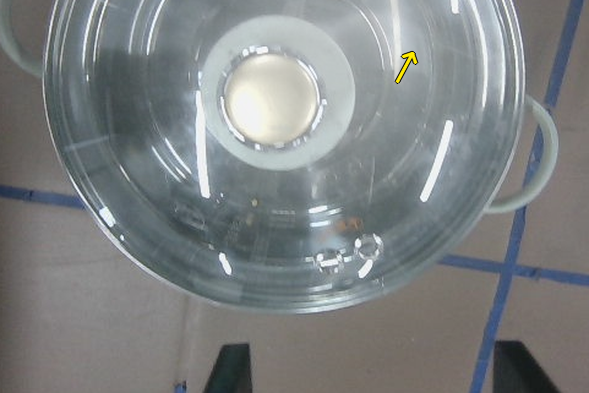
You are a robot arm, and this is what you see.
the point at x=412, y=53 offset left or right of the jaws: 1.3 in to the right
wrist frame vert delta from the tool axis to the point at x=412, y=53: 3.9 in up
